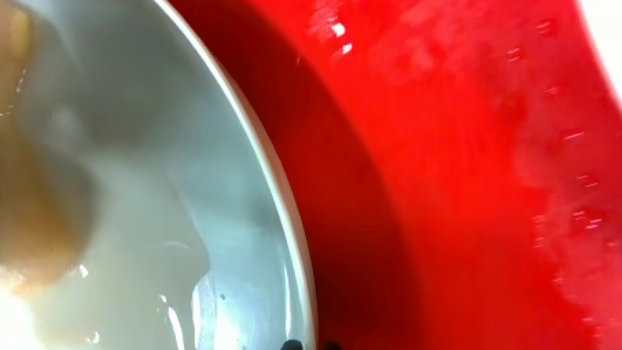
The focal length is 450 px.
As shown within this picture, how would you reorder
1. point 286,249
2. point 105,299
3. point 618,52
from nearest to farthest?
point 618,52, point 286,249, point 105,299

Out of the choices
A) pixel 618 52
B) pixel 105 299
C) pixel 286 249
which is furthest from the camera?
pixel 105 299

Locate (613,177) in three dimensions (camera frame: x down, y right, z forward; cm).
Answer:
(0.1, 5.3, 7.8)

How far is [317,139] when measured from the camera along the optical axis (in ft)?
0.33

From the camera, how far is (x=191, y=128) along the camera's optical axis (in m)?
0.10

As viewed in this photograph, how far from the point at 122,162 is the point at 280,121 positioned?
4.4 centimetres

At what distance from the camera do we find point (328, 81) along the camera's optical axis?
97 mm

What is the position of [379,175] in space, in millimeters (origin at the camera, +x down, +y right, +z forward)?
(0, 15, 94)

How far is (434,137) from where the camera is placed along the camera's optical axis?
89mm

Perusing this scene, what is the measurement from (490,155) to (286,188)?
0.04 meters

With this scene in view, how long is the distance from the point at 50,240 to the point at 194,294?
0.160 feet

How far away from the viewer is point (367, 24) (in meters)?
0.09

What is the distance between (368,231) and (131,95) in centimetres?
6.7

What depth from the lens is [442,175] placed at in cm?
8.9

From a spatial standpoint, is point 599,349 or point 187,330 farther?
point 187,330

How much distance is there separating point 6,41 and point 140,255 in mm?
69

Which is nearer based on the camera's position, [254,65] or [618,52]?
[618,52]

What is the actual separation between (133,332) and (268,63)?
81mm

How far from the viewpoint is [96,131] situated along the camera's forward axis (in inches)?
4.58

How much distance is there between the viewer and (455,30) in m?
0.09

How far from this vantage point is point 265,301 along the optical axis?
0.336 ft

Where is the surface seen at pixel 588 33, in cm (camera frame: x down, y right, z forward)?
(-2.4, 4.8, 7.8)

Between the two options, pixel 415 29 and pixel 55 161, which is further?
pixel 55 161
